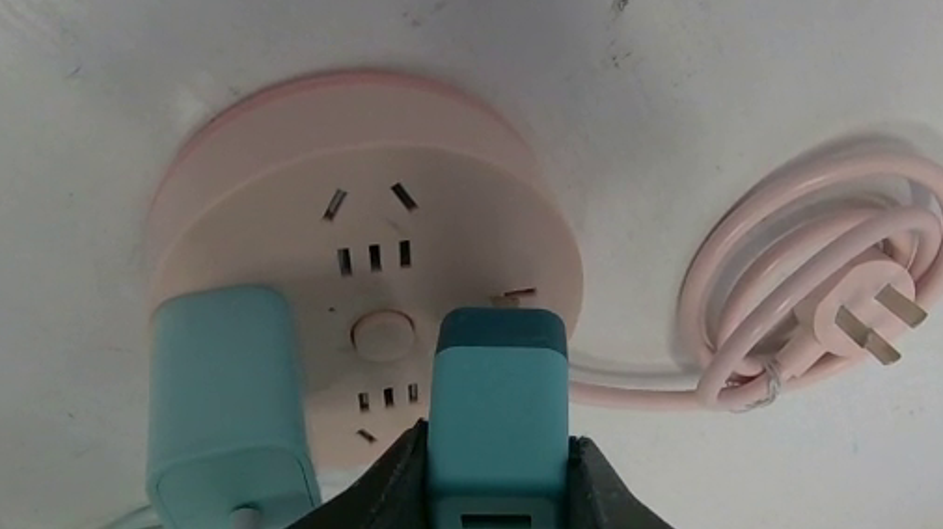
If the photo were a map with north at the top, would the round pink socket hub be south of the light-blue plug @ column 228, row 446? no
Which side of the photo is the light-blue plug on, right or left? left
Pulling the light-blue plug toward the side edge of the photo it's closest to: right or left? left
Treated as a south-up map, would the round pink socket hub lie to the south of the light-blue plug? yes
